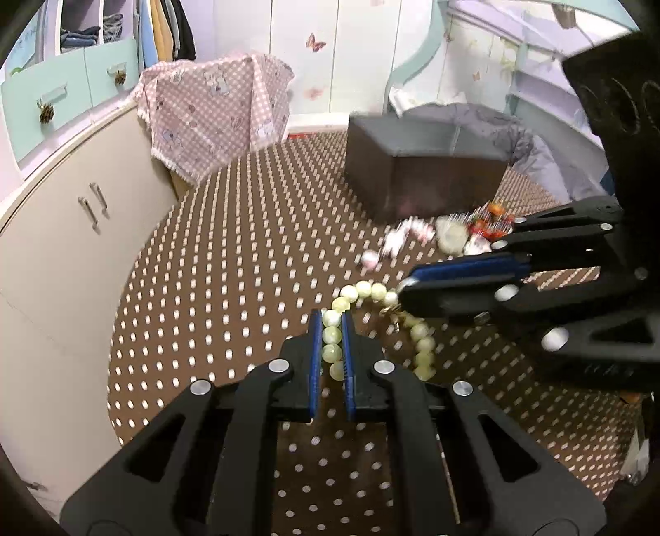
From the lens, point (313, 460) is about 9.1 cm away.
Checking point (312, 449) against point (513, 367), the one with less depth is point (312, 449).
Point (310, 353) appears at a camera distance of 8.3 cm.
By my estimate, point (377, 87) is 140.8 cm from the camera.
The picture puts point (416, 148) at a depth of 17.0 cm.
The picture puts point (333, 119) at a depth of 138.9 cm.
